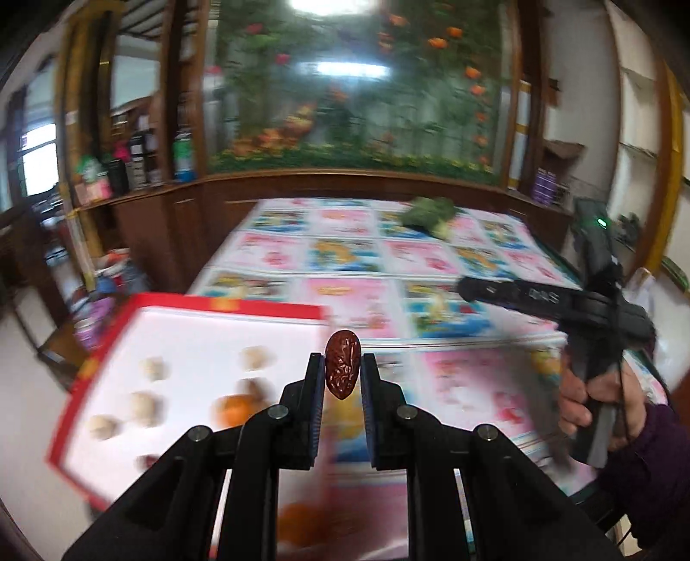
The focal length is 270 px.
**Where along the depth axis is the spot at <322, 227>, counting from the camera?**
574 millimeters.

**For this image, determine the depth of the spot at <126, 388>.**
196 millimeters.

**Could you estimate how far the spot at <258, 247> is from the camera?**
477 millimeters.

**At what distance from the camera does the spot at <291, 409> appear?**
80 millimeters.

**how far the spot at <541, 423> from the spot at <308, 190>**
1368 millimeters.

